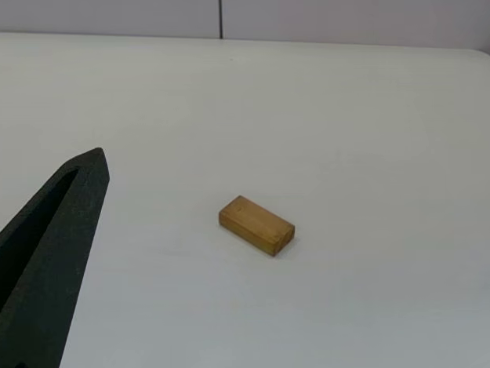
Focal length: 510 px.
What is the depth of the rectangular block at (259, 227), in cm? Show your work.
Physical size ≈ 6.4 cm
Edges: (224, 207), (287, 243)
Apparent size = √((287 − 224)² + (243 − 207)²) = 73 px
Depth = focal length × physical size ÷ apparent size = 510 × 6.4 ÷ 73 = 44.7 cm
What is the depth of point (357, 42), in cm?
70.1
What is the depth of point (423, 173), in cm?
50.4
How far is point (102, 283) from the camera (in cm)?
39.3
